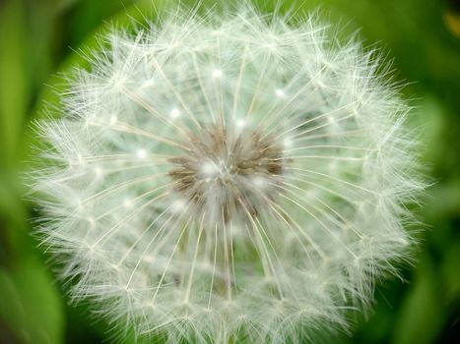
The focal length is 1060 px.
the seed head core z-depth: 4.9 inches
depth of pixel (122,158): 5.0 inches
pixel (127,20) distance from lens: 5.6 inches
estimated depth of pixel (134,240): 4.9 inches
